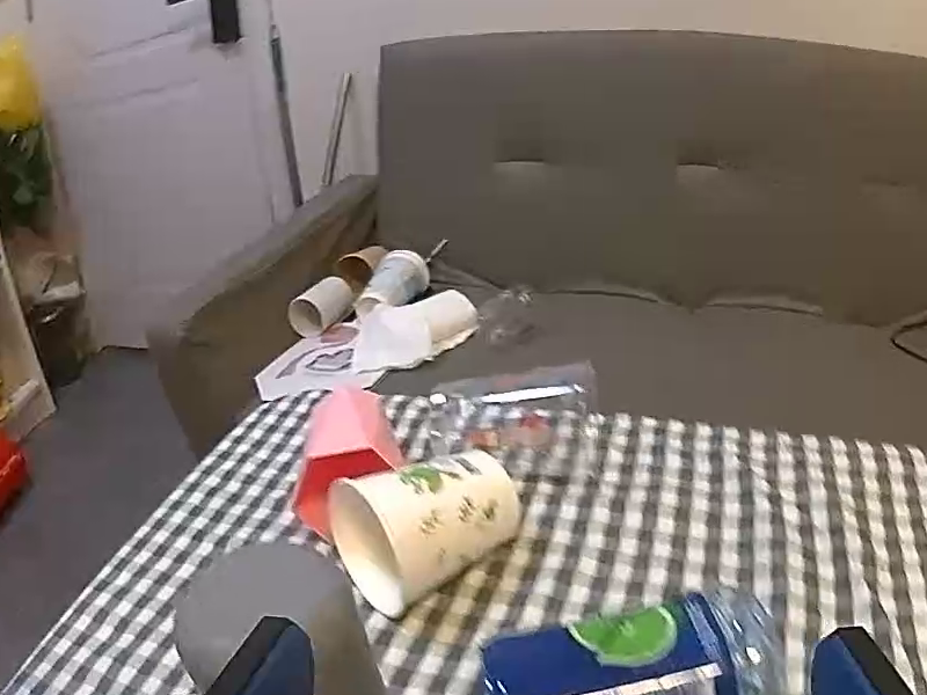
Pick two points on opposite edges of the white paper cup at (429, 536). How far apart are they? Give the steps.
Real size ~ 6.1 cm
Edge pixels: (413, 465), (441, 584)
Apparent size = sqrt((441 - 413)**2 + (584 - 465)**2) = 122 px
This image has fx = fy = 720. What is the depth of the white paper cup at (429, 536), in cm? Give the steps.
Distance from the camera = focal length * real size / apparent size = 720 * 6.1 / 122 = 36.0 cm
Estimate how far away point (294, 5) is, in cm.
119.2
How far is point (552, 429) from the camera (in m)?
0.412
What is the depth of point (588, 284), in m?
1.201
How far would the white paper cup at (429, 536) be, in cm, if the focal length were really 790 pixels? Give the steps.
Distance from the camera = focal length * real size / apparent size = 790 * 6.1 / 122 = 39.5 cm
